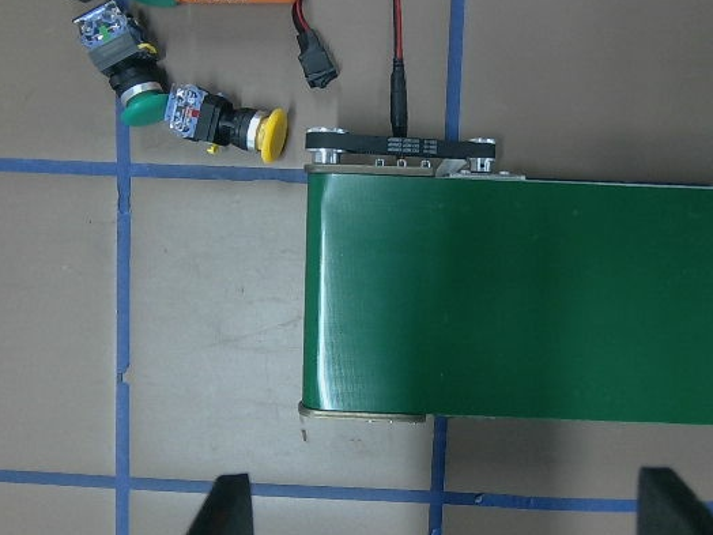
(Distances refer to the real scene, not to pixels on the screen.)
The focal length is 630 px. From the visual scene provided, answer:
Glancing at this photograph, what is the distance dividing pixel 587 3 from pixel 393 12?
0.446 ft

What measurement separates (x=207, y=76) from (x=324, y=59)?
88mm

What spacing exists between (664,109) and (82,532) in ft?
1.770

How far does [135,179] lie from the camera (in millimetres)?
470

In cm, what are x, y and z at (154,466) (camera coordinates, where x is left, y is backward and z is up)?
(15.4, -49.2, -15.1)

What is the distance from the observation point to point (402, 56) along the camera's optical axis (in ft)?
1.452

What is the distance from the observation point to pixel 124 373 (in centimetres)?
48.6

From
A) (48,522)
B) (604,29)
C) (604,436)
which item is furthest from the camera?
(48,522)

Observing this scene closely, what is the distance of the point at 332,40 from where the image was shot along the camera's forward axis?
448 millimetres

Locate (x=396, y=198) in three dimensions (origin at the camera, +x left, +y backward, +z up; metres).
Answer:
(-0.025, -0.387, 0.043)

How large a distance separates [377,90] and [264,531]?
34.3 cm

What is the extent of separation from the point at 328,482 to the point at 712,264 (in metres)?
0.310

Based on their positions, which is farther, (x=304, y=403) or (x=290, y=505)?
(x=290, y=505)

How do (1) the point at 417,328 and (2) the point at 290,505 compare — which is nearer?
(1) the point at 417,328

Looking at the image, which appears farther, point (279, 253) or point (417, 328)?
point (279, 253)

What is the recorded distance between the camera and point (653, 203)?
0.378 meters

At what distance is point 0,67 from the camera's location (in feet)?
1.536

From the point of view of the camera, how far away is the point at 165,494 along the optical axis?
494mm

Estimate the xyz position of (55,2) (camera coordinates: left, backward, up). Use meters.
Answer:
(0.216, -0.461, 0.191)

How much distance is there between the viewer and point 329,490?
48.4cm

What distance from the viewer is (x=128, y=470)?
0.494 metres

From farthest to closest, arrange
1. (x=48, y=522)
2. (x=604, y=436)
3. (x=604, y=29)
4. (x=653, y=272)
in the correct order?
(x=48, y=522), (x=604, y=436), (x=604, y=29), (x=653, y=272)

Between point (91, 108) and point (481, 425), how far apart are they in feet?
1.211
